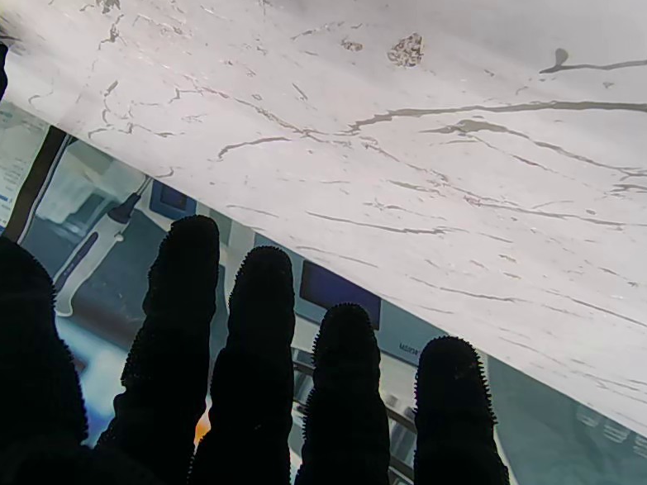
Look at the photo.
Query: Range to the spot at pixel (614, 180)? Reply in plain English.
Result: In this image, the depth of the spot at pixel (614, 180) is roughly 15.1 cm.
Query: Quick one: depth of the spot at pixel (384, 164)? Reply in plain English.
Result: Relative to the camera, the spot at pixel (384, 164) sits at a depth of 21.2 cm.
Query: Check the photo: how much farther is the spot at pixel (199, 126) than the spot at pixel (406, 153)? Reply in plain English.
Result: The camera's distance to the spot at pixel (199, 126) is greater than its distance to the spot at pixel (406, 153) by 9.4 cm.
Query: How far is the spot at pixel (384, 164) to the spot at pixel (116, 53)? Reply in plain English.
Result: Measured in 3D, the distance from the spot at pixel (384, 164) to the spot at pixel (116, 53) is 16.7 cm.
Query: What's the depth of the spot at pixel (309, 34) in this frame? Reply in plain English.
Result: The distance between the camera and the spot at pixel (309, 34) comes out to 15.4 cm.
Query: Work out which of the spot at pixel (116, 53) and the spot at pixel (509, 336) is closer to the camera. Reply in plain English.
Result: Of the two, the spot at pixel (116, 53) and the spot at pixel (509, 336), the one nearest the camera is the spot at pixel (116, 53).
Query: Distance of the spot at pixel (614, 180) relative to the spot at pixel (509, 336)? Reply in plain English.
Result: Measured point to point, the spot at pixel (509, 336) and the spot at pixel (614, 180) are 25.2 cm apart.
